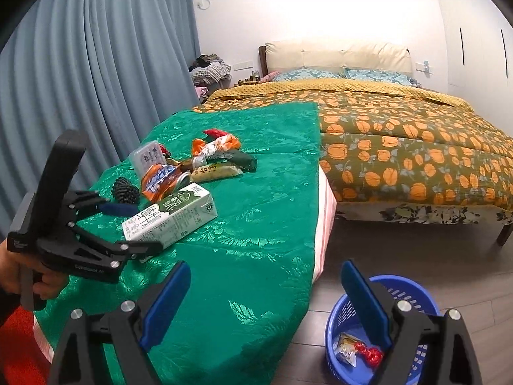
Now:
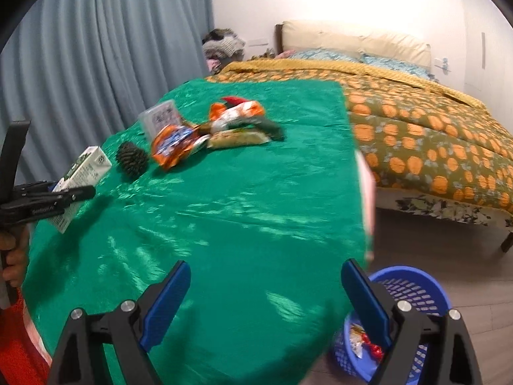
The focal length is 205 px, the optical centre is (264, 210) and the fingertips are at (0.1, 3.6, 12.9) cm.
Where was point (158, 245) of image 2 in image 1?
[148, 268]
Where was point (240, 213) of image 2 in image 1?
[212, 239]
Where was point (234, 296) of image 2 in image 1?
[205, 305]
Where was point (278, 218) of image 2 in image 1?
[242, 242]
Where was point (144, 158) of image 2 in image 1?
[136, 194]
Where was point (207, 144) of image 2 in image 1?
[188, 179]
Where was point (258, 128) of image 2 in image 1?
[231, 162]
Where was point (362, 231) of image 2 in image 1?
[313, 249]
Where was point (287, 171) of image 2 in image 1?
[255, 200]
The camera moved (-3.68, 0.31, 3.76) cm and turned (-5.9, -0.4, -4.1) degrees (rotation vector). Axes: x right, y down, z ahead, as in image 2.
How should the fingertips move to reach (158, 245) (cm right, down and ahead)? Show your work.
In image 1: (148, 268)
Lens distortion: too large to triangulate
Depth ~ 17.6 cm
Right of the camera ~ -10.2 cm
Down from the camera ~ 3.4 cm
From the fingertips = (right, down, depth) - fingertips = (-10.2, 3.4, 17.6) - (0.1, 3.6, 12.9) = (-10.3, -0.2, 4.7) cm
Between the fingers? no
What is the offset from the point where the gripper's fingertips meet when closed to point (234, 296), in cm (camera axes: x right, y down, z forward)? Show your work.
In image 1: (205, 305)
Lens distortion: too large to triangulate
Depth ~ 13.7 cm
Right of the camera ~ -2.1 cm
Down from the camera ~ 6.2 cm
From the fingertips = (right, down, depth) - fingertips = (-2.1, 6.2, 13.7) - (0.1, 3.6, 12.9) = (-2.2, 2.6, 0.8) cm
Between the fingers? no
